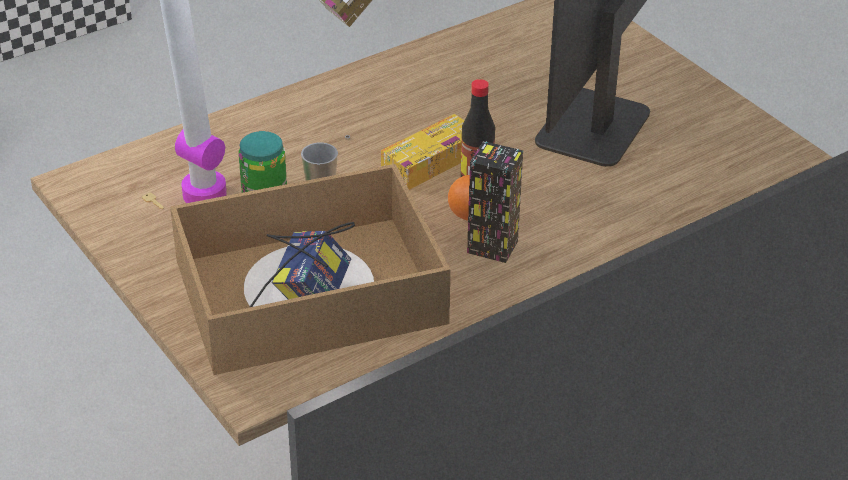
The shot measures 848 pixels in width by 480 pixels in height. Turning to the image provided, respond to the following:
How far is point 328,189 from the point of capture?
9.134 feet

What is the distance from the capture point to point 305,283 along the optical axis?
2.588 meters

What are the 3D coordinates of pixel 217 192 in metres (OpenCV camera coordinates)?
(-0.373, -0.086, 2.885)

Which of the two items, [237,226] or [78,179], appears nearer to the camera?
[237,226]

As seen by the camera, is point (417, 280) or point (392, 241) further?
point (392, 241)

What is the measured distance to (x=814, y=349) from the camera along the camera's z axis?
2961mm

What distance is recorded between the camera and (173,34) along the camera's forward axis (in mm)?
2662

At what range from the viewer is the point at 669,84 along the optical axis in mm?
3222

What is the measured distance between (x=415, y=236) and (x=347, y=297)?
0.231 m

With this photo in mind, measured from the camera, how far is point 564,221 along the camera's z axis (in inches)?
113.30

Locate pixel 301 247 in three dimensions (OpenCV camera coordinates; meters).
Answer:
(-0.202, 0.012, 2.640)

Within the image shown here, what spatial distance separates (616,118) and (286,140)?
642 millimetres

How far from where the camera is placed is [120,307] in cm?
393.9

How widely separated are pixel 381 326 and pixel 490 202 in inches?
11.49

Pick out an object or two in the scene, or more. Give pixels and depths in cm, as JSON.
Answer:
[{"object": "box", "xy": [309, 270], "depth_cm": 259.6}]

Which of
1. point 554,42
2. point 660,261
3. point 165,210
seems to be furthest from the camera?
point 165,210

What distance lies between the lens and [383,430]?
7.638 feet

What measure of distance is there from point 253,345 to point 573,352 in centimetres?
50.9
